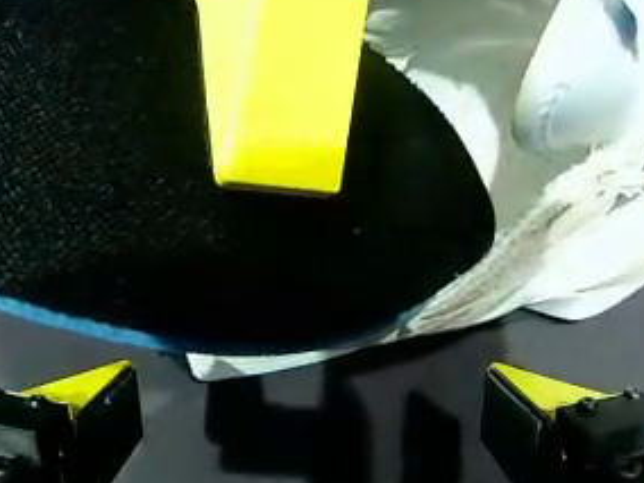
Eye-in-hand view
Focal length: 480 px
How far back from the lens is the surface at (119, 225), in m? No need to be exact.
Somewhere near 0.06 m.
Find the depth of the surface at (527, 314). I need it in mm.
The camera is 184 mm from the surface at (527, 314).
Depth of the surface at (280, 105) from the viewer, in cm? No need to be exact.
About 6 cm from the camera.
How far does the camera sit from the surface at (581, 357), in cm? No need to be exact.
The camera is 18 cm from the surface at (581, 357).
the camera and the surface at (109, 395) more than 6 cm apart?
Yes
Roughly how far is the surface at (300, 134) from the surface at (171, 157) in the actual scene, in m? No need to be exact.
Just about 0.02 m.
